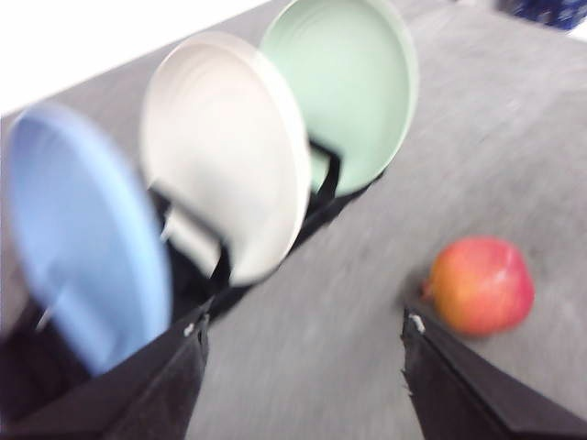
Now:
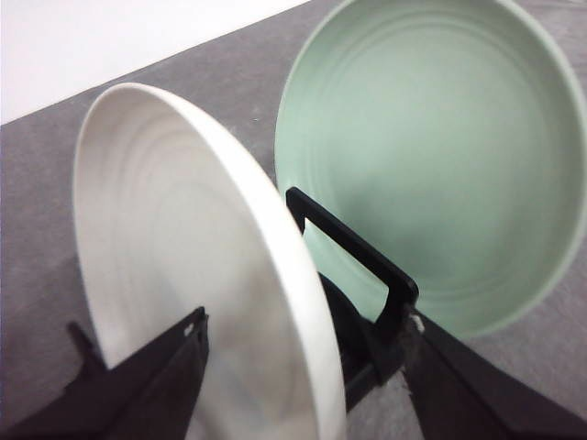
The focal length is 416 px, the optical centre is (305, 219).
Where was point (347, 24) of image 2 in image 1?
[296, 11]
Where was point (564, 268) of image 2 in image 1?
[412, 126]
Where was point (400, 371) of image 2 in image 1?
[341, 215]
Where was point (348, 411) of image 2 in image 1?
[312, 232]
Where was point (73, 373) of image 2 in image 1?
hidden
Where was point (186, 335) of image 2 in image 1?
on the gripper
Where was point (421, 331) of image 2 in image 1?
on the gripper
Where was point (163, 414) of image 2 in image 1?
on the gripper
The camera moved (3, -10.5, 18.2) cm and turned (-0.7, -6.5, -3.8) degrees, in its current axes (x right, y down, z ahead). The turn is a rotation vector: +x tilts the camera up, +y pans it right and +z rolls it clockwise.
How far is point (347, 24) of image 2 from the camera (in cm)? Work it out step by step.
Same point in image 1: (296, 11)
Lens distortion: small
With the camera's turn undone = (296, 11) rotated by (0.7, 6.5, 3.8) degrees = (358, 5)
Disparity in y = 5 - 24 = -19 px
Pixels from centre = 5 - 219 = -214 px
Depth = (focal length * move down - pixels from centre * move ahead) / disparity = (416 * (-10.5) - (-214) * 18.2) / (-19) = (-4368 - (-3894.8)) / (-19) = -473.2 / (-19) = 24.9 cm
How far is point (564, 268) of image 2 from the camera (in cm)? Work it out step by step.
Same point in image 1: (412, 126)
Lens distortion: small
With the camera's turn undone = (412, 126) rotated by (0.7, 6.5, 3.8) degrees = (471, 126)
Disparity in y = 126 - 268 = -142 px
Pixels from centre = 126 - 219 = -93 px
Depth = (focal length * move down - pixels from centre * move ahead) / disparity = (416 * (-10.5) - (-93) * 18.2) / (-142) = (-4368 - (-1692.6)) / (-142) = -2675.4 / (-142) = 18.8 cm
